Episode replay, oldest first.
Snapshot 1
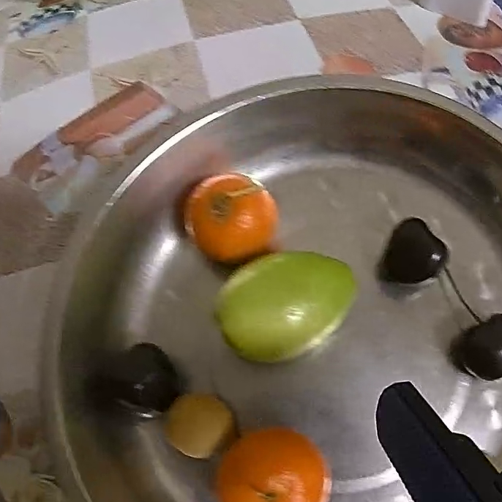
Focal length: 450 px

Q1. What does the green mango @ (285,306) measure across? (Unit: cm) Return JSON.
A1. {"result_cm": 5.4}

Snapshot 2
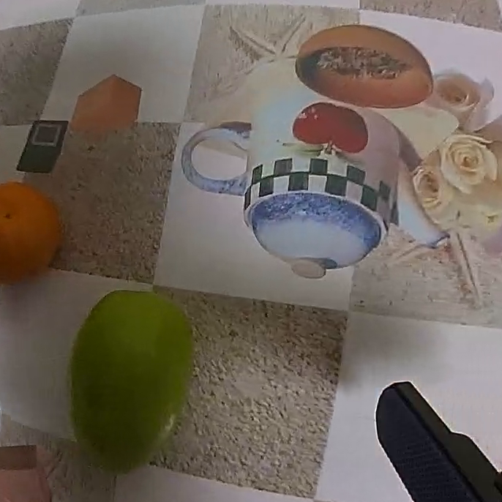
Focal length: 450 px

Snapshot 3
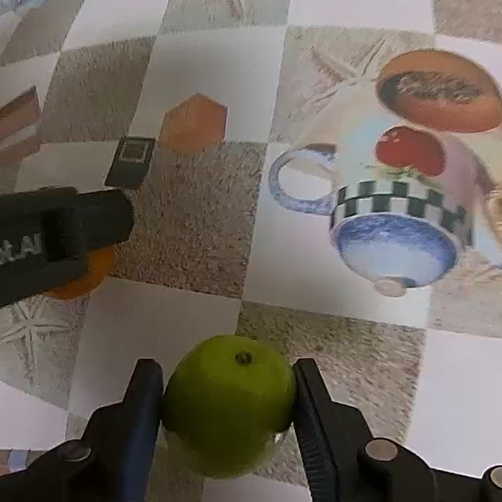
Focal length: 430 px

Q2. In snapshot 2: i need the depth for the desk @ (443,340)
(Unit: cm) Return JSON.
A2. {"result_cm": 12.4}

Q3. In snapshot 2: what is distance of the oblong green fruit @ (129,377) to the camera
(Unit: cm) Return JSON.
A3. {"result_cm": 11.8}

